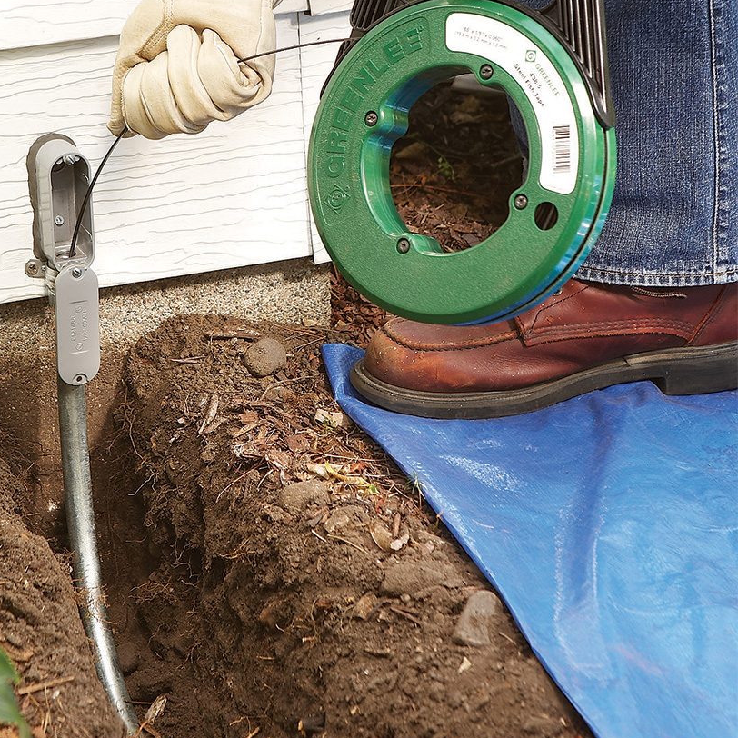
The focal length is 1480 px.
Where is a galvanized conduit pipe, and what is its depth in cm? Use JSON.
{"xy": [89, 543], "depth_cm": 130.2}
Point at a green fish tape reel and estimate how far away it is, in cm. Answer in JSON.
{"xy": [498, 60], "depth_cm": 109.9}
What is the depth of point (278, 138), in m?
1.45
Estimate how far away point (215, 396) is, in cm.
132.7
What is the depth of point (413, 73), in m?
1.14
